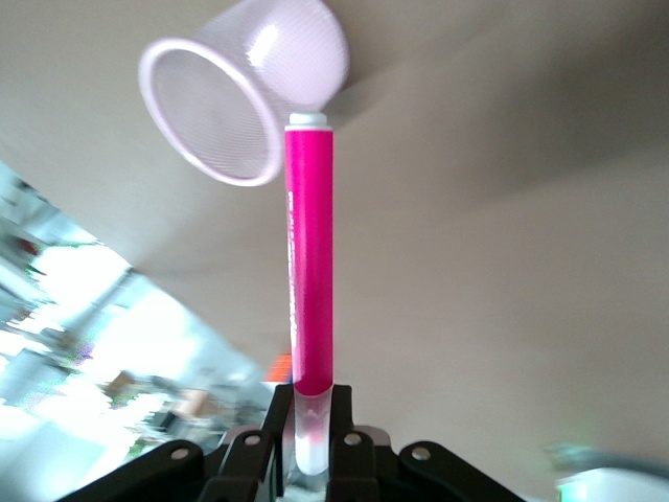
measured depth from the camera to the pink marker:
12 cm.
